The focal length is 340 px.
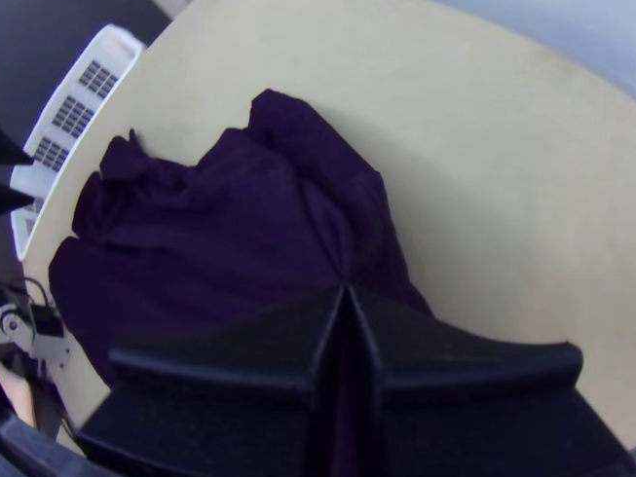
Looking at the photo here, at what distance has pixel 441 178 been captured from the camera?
243mm

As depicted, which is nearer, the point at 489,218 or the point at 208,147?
the point at 489,218

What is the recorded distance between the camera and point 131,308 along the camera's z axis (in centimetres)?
29.5

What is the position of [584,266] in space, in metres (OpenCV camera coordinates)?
(0.192, 0.026, 0.186)

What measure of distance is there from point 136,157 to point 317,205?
24.8cm

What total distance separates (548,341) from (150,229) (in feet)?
1.156

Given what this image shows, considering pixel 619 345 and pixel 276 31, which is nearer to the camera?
pixel 619 345

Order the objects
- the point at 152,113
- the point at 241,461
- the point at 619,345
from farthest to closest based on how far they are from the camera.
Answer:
the point at 152,113, the point at 619,345, the point at 241,461

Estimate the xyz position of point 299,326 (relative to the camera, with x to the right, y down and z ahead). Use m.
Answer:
(-0.004, 0.018, 0.065)

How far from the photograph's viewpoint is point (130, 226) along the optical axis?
0.314m

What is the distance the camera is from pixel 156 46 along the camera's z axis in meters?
0.474

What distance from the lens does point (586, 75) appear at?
0.679ft

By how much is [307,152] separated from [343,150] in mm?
31

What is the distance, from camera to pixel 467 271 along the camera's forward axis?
0.726 ft

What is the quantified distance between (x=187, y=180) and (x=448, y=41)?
0.951ft

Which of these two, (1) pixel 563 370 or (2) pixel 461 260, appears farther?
(2) pixel 461 260

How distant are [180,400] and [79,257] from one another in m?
0.399

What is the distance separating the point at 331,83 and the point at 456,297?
22.9 centimetres

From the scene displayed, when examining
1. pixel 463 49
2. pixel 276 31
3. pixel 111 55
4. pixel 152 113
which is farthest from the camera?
pixel 111 55

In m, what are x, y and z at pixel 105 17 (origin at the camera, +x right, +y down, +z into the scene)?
(-0.919, -0.875, 0.947)

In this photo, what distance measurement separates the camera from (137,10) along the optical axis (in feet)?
3.399

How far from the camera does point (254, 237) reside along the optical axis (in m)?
0.266

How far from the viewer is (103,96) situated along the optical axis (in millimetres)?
781
